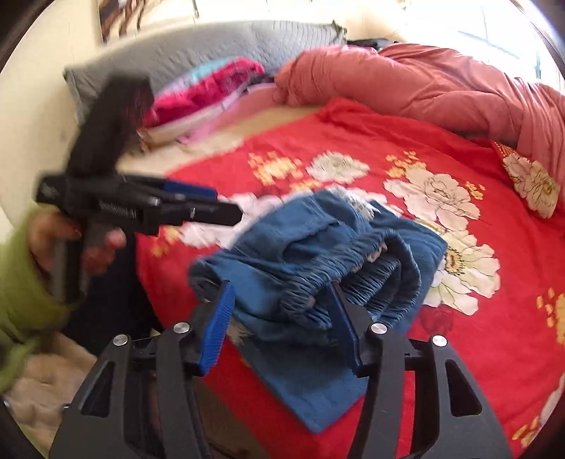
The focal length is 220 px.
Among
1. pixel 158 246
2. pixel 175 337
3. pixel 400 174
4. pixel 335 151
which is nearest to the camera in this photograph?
pixel 175 337

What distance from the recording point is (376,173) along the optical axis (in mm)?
347

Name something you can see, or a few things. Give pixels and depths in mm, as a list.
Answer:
- folded jeans [318,268]: 135 mm

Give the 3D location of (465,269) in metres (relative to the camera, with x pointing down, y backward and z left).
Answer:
(0.044, -0.179, -0.214)

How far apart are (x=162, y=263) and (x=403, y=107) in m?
0.639

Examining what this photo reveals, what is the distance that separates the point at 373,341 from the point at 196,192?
0.214 metres

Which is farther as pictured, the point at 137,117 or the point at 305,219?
the point at 305,219

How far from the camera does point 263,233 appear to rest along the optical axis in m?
0.187

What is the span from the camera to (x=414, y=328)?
15.0 centimetres

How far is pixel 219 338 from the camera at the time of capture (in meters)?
0.085

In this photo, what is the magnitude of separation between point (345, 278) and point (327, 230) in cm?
5.6

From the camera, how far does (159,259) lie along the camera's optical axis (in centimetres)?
26.8

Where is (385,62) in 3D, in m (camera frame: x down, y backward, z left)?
(-0.492, -0.429, -0.304)

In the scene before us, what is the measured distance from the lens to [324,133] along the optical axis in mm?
511

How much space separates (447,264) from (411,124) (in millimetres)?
403

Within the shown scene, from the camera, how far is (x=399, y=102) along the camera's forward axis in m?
0.442

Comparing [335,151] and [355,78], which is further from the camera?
[355,78]

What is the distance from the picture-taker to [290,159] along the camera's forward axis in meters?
0.426
